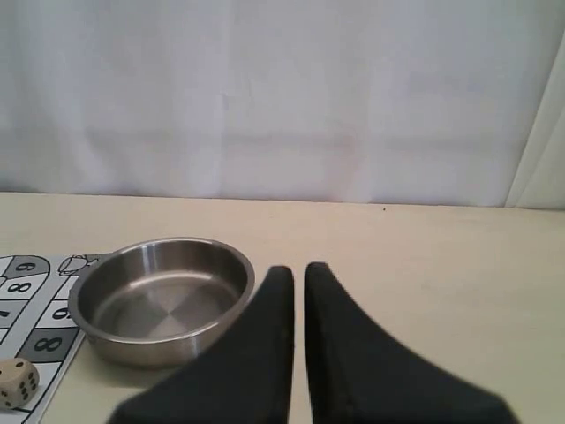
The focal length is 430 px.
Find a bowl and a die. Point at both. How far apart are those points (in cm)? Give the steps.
Bowl: pixel (159, 345), depth ≈ 36.7 cm
Die: pixel (16, 382), depth ≈ 35.0 cm
Gap across the image ≈ 11.2 cm
Depth gap = 36.7 − 35.0 = 1.7 cm
Straight-line distance = √(gap across the image² + depth gap²) = √(11.2² + 1.7²) = 11.3 cm
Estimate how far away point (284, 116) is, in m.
0.667
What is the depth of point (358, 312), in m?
0.089
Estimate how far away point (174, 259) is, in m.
0.527
